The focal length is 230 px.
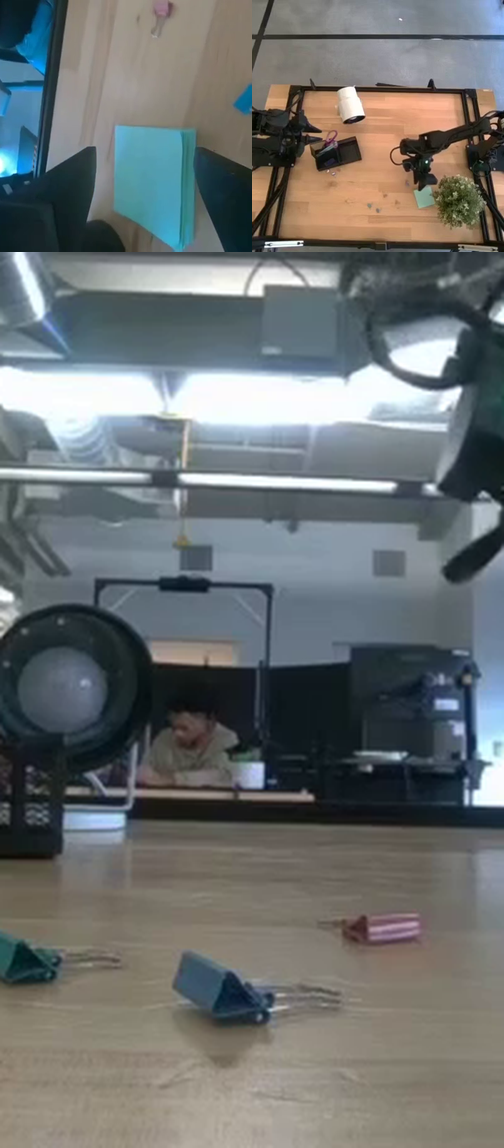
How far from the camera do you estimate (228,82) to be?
0.137m

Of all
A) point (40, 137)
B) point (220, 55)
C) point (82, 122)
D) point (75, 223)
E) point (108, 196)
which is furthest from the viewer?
point (40, 137)

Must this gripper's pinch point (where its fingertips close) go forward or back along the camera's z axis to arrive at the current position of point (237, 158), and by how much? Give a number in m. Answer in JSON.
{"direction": "forward", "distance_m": 0.025}

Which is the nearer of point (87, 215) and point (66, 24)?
point (87, 215)

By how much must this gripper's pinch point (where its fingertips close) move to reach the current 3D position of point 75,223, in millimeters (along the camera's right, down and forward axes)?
(-26, 15, -33)

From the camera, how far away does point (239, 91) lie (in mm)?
133

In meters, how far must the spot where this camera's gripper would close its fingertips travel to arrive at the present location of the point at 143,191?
0.073

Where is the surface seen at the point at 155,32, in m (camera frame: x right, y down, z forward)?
(0.023, -0.073, 0.175)

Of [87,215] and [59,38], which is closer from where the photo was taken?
[87,215]

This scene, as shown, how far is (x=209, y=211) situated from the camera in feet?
0.302

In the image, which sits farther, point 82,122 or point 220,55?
point 82,122

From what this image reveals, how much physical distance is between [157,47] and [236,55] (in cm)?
6.1

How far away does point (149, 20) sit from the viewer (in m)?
0.179

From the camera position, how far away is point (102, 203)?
0.740 feet

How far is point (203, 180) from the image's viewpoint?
0.097 meters

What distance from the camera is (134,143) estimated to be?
0.184m

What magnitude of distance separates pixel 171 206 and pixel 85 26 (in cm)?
19.6

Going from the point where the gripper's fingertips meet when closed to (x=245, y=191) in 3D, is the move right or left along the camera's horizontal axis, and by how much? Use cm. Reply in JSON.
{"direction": "right", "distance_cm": 2.8}

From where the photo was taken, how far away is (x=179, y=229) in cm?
15.0

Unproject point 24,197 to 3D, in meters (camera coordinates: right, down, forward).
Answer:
(-0.026, 0.019, 0.059)

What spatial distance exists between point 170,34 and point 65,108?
15.8 cm

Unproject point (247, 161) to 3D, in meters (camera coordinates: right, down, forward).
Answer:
(0.069, 0.020, 0.130)

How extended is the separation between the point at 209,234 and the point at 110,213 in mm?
99

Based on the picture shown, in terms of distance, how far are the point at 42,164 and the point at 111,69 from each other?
0.182 metres

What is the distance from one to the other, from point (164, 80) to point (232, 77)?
4.9 centimetres

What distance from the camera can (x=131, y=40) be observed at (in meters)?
0.193

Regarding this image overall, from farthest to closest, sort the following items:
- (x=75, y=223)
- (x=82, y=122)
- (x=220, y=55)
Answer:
(x=82, y=122) → (x=220, y=55) → (x=75, y=223)
